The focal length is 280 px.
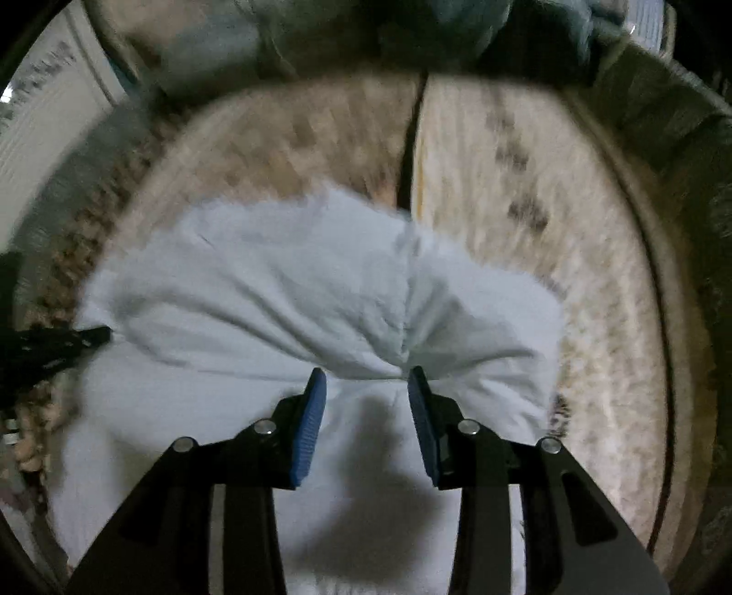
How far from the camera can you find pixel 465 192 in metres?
0.278

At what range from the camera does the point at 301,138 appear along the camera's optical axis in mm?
366

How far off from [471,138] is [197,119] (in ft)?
2.412

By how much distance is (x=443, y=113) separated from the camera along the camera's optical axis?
358 mm

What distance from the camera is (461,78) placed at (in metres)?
0.427

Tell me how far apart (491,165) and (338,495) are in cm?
35.9

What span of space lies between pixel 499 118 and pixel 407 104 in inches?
5.94

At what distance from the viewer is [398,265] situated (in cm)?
19.8

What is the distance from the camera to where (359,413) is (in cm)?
16.3

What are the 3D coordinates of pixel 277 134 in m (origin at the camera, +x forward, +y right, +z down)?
(0.392, -0.150, -0.278)

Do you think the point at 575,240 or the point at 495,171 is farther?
the point at 495,171

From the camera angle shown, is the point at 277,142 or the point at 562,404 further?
the point at 277,142

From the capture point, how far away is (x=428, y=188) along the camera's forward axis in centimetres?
28.6

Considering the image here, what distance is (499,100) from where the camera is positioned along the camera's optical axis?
364 mm

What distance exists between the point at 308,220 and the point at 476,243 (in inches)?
6.11

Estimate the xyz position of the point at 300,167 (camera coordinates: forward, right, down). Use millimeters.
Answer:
(329, -86, -173)

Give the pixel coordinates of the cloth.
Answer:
(275, 284)

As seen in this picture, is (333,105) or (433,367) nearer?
(433,367)
